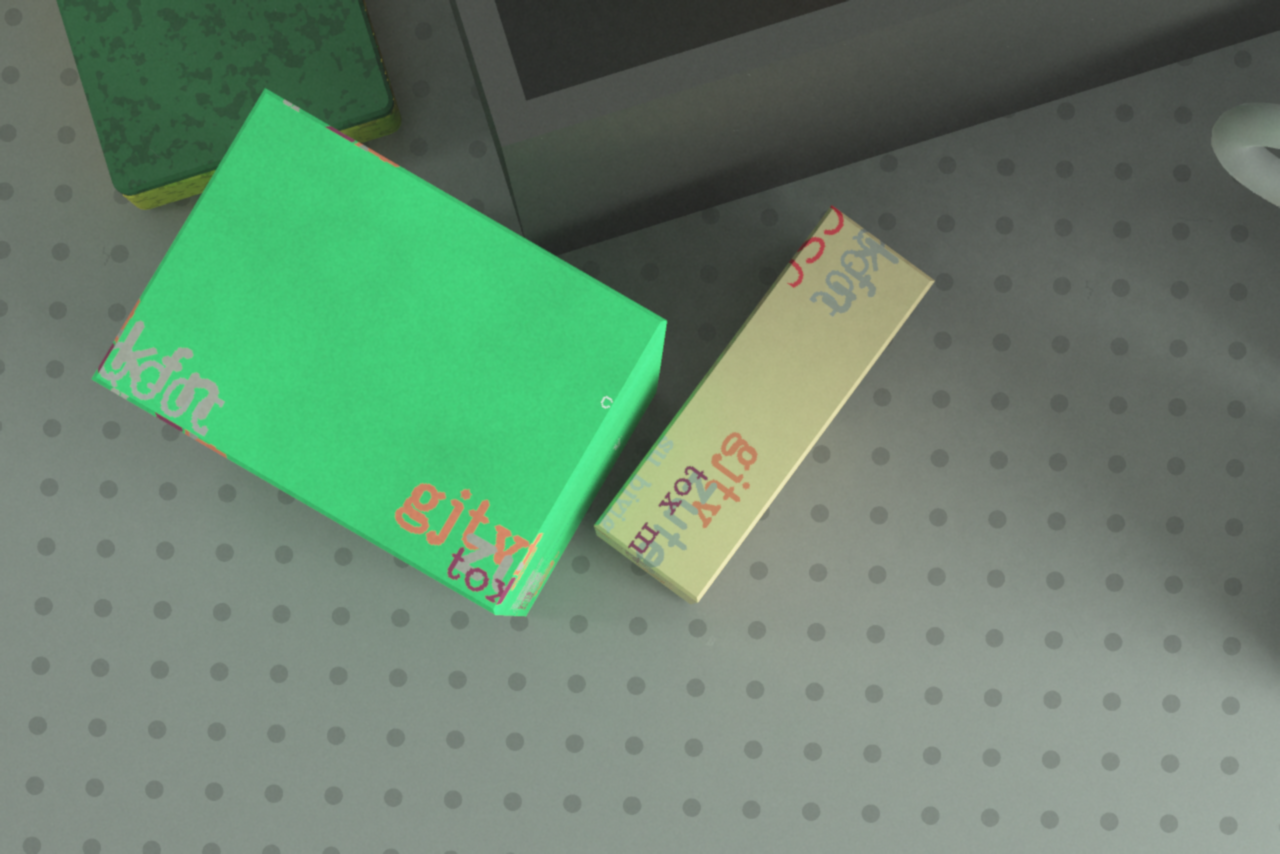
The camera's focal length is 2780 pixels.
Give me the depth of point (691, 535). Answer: 24.2 inches.
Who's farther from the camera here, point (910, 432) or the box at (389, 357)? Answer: Point (910, 432).
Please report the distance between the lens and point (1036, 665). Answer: 26.9 inches.
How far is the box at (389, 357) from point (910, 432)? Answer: 7.9 inches.
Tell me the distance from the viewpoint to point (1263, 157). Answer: 26.0 inches.
